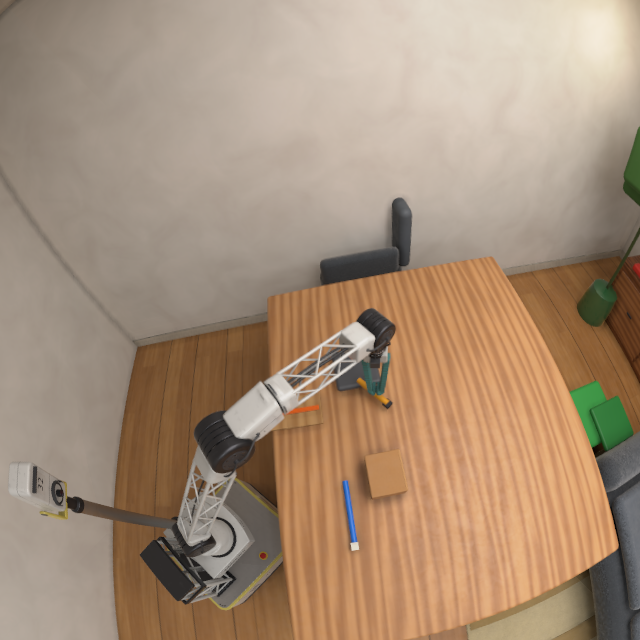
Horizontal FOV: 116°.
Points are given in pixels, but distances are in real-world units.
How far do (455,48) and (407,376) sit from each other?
166.4 centimetres

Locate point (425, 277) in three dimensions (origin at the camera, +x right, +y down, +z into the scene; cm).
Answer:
(56.7, -22.8, 162.3)

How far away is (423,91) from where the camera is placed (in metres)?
1.28

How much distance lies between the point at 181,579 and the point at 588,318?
10.663ft

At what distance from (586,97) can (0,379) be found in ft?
13.06

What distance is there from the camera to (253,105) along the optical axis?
4.211 feet

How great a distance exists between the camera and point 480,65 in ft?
3.73

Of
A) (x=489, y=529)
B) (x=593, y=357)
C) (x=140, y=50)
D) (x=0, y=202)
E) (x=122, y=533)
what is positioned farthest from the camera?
(x=593, y=357)

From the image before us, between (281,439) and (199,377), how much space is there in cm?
137.6

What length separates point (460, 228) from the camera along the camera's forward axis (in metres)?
2.04

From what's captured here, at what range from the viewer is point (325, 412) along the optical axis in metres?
1.26

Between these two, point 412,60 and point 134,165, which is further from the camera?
point 134,165

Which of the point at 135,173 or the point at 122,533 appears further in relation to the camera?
the point at 122,533

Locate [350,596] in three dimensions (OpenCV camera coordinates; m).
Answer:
(0.106, 0.965, 0.801)

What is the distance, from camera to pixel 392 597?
2.543ft

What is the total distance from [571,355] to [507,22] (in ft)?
7.58

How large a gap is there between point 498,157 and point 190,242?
206.0 centimetres

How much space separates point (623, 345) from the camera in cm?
176.2

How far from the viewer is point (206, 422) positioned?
0.71 m

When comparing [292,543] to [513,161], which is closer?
[292,543]

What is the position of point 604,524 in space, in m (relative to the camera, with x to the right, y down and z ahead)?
(1.150, 0.826, 0.703)

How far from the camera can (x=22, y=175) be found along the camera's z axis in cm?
118.8

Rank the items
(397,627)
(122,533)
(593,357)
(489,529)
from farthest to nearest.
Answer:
(593,357) > (122,533) > (489,529) > (397,627)
